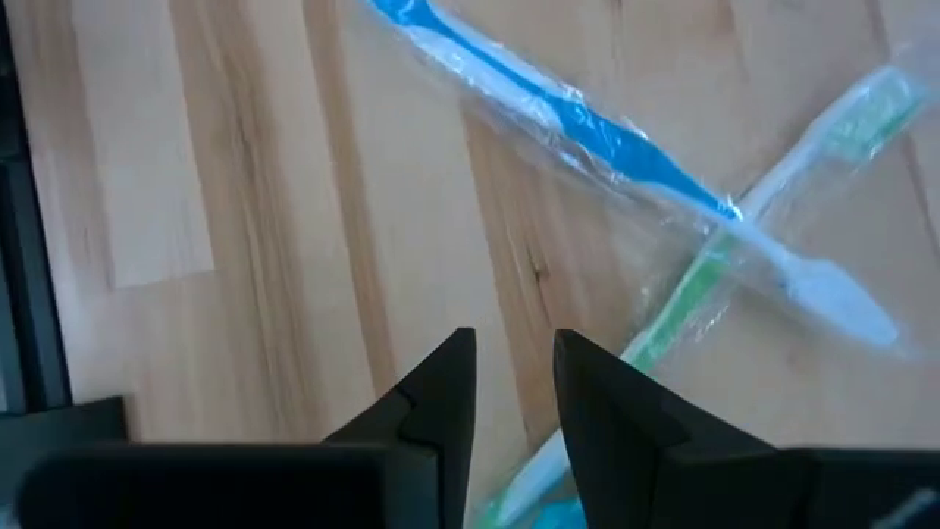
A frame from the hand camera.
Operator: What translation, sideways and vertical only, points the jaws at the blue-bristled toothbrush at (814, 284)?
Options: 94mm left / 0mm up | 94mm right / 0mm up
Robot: 94mm right / 0mm up
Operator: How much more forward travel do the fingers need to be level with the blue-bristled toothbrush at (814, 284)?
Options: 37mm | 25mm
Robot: 37mm
